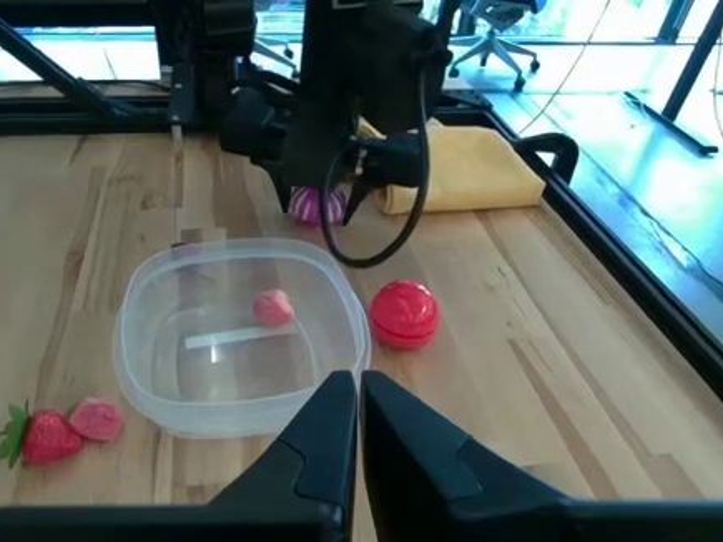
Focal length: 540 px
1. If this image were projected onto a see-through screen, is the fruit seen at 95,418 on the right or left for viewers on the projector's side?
left
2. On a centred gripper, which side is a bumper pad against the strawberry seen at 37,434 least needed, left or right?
right
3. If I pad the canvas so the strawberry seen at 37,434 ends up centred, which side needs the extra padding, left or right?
left
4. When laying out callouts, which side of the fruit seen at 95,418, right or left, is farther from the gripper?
left
